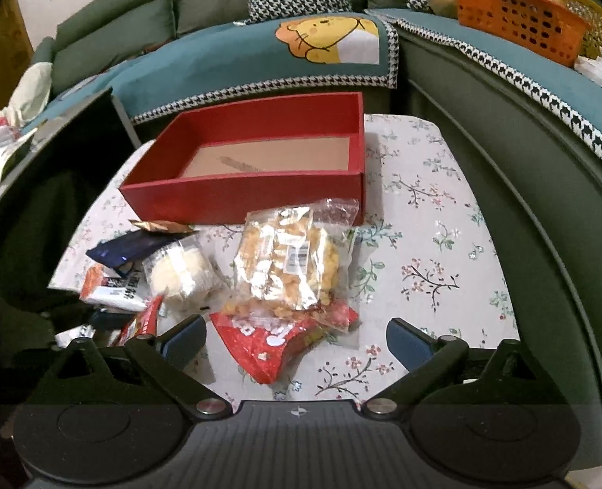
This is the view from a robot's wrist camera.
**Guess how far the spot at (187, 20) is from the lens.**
about 89.5 centimetres

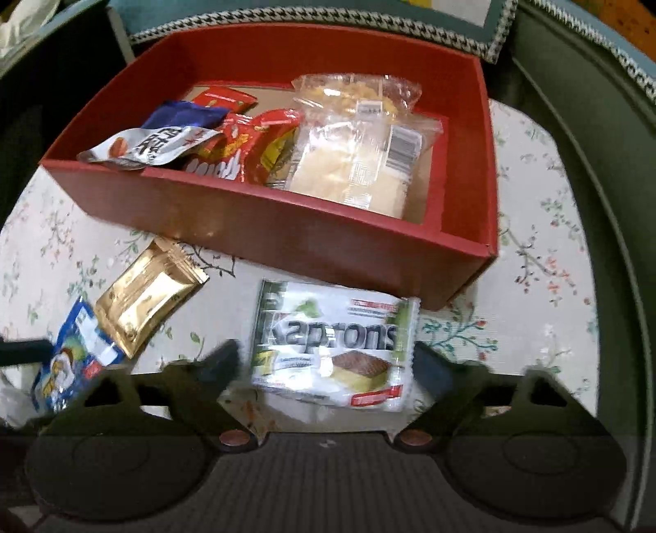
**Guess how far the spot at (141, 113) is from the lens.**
about 21.0 centimetres

